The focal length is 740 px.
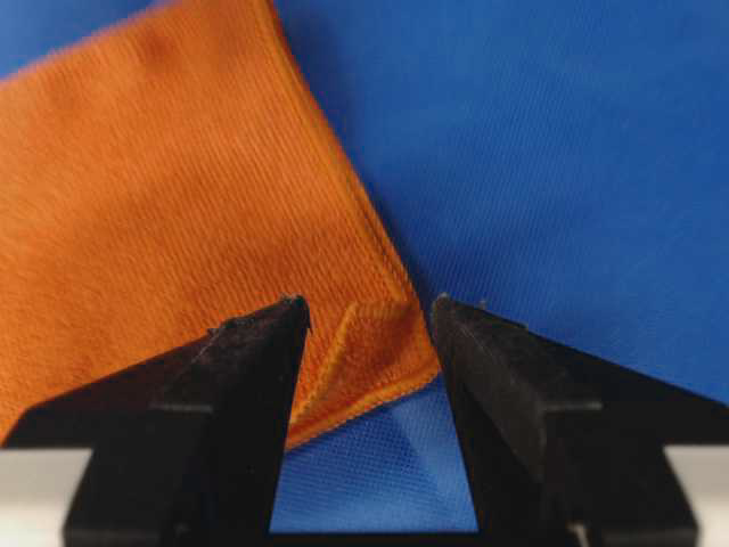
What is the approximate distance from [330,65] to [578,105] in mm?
77

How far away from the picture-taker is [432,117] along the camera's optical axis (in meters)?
0.226

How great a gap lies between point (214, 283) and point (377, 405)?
0.188 ft

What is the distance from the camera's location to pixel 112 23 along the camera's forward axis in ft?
0.778

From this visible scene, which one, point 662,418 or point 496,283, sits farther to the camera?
point 496,283

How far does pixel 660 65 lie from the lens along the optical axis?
229 millimetres

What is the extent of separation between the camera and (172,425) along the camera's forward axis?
0.092 m

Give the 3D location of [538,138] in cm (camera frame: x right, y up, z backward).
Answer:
(5.4, 4.4, -22.4)

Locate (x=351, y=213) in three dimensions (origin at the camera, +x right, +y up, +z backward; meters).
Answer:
(-0.002, 0.020, -0.211)

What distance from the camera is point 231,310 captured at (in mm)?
208

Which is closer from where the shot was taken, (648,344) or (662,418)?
(662,418)

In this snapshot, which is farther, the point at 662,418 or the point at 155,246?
the point at 155,246

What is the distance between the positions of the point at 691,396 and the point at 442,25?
0.168 metres

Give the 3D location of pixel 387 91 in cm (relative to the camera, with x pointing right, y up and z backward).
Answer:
(0.9, 5.9, -22.9)

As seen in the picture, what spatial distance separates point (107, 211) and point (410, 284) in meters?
0.090

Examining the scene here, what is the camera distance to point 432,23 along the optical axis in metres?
0.234

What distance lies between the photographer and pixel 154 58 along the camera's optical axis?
22.2cm

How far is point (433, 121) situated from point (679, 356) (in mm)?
99

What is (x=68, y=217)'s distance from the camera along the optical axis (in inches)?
8.44

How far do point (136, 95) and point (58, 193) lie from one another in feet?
0.121

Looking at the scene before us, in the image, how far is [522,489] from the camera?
10.6cm
